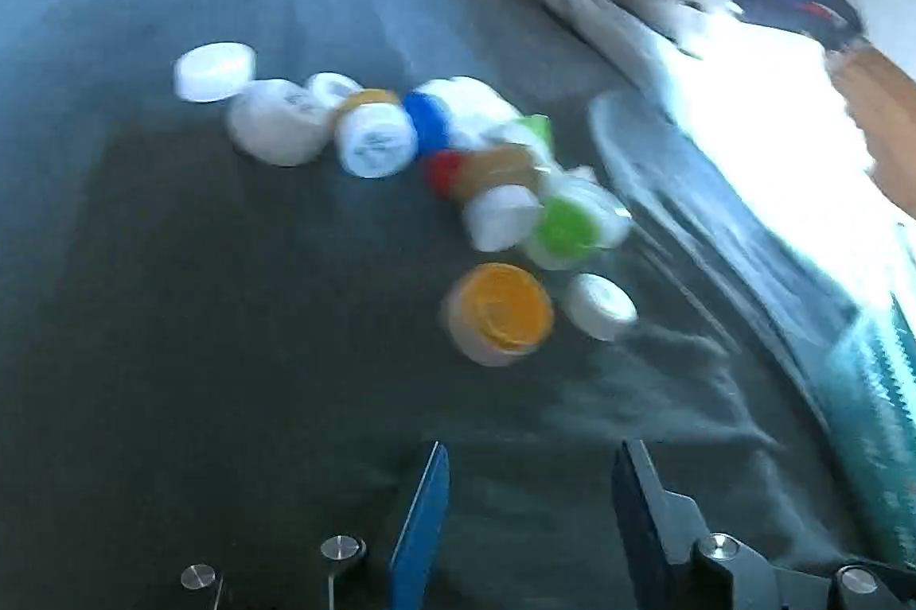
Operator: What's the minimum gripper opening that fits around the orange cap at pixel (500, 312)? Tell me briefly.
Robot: Somewhere near 0.037 meters.
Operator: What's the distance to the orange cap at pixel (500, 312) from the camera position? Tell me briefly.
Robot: About 0.175 meters from the camera.
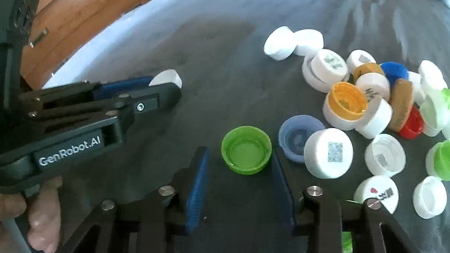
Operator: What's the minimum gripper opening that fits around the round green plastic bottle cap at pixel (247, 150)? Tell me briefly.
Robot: Somewhere near 0.031 meters.
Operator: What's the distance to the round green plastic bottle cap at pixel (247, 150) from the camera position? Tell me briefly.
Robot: About 0.123 meters from the camera.
